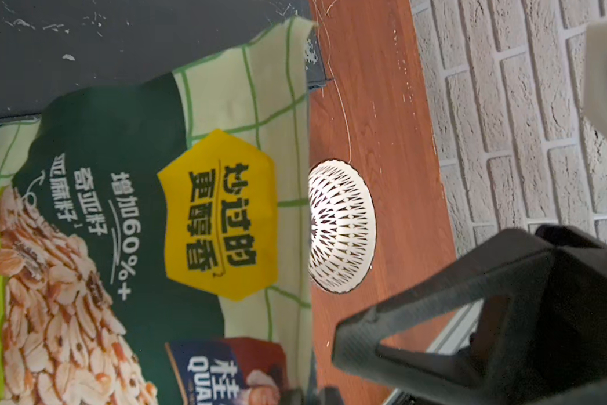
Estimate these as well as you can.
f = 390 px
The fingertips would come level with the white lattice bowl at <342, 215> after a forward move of 27.7 cm.
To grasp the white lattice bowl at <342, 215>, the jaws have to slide right.
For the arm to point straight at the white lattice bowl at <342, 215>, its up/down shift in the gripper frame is 12.3 cm down.
